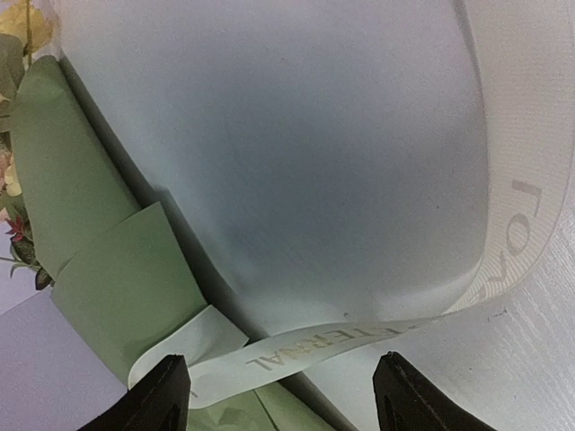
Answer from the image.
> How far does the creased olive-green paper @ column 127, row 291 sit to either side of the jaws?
left: 77mm
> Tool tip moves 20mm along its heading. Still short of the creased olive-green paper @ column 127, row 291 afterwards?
yep
